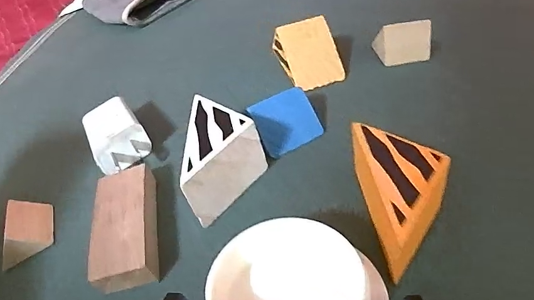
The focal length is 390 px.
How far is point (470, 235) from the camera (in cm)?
13.9
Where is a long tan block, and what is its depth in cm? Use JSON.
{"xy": [118, 223], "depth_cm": 15.4}
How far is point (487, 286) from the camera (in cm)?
12.4
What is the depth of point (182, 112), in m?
0.220
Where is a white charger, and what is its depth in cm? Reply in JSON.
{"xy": [115, 141], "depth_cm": 18.3}
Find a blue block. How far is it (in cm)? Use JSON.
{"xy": [288, 128], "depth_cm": 18.1}
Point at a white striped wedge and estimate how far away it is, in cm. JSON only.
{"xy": [222, 163], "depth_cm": 15.1}
